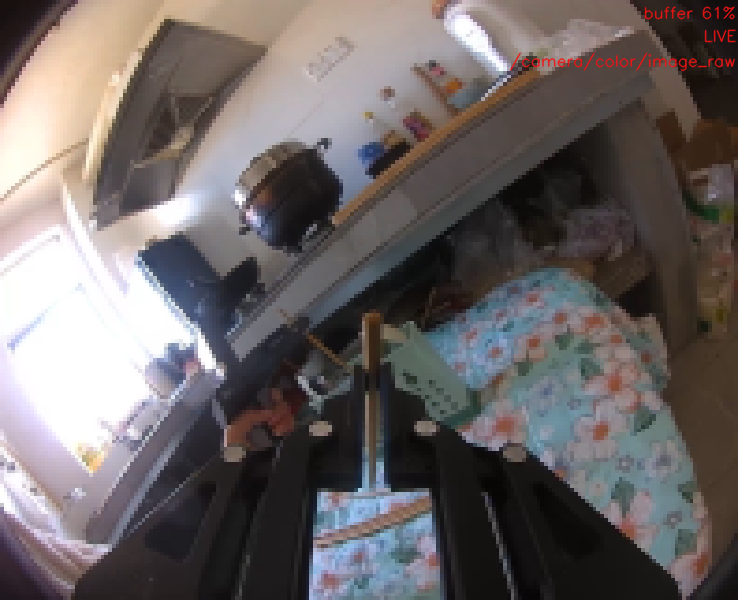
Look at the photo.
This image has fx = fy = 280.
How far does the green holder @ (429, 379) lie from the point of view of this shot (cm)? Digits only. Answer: 31.5
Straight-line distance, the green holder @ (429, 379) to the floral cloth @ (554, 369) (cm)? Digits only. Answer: 15.3
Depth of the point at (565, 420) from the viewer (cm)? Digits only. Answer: 22.7
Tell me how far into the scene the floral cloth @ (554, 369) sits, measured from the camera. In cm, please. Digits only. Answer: 28.2
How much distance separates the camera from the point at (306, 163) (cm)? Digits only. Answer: 62.0
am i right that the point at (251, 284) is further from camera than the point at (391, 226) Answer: Yes.
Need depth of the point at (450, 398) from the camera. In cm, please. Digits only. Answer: 32.3
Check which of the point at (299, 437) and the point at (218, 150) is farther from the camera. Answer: point at (218, 150)
